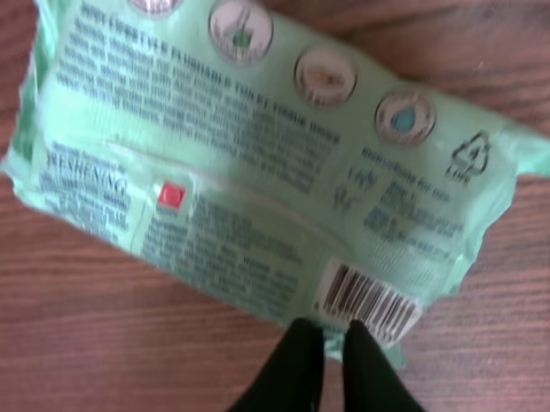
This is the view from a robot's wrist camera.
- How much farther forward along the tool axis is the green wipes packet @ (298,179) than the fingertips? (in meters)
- 0.015 meters
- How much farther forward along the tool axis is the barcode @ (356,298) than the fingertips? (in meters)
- 0.009 meters
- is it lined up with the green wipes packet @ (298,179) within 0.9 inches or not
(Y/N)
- N
